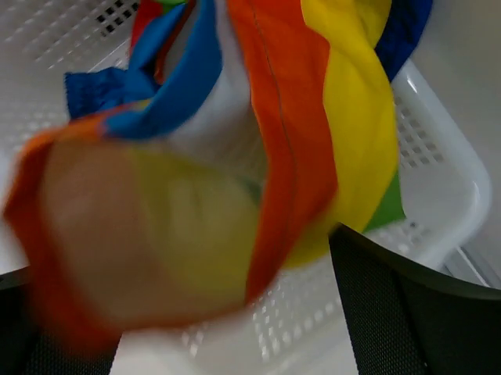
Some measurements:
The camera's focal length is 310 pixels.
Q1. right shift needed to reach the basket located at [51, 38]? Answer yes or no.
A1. no

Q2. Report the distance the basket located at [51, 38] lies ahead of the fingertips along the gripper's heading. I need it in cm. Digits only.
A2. 17.2

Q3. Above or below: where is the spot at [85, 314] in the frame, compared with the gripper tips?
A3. below

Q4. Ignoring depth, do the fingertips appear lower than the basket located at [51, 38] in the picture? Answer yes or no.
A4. yes

